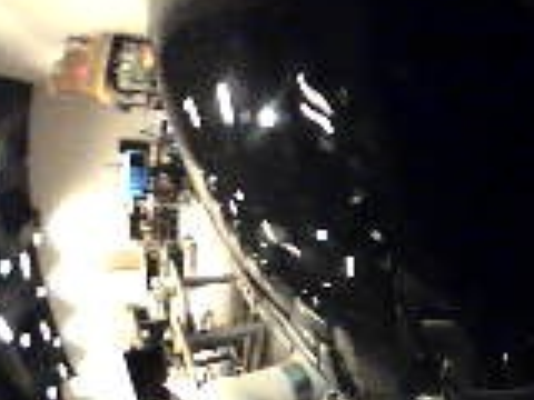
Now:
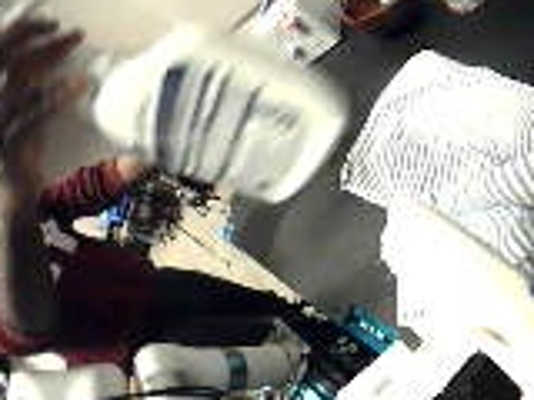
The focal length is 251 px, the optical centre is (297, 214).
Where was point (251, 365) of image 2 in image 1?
[315, 378]
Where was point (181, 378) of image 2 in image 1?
out of view
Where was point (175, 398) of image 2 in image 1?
out of view
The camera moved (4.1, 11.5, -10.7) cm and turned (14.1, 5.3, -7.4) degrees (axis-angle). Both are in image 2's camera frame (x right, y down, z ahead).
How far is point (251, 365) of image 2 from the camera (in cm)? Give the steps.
In image 1: (315, 378)
Lens distortion: too large to triangulate
Depth ≈ 45.0 cm
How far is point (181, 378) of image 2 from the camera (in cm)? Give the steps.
In image 1: out of view, so can't triangulate
Depth ≈ 33.7 cm
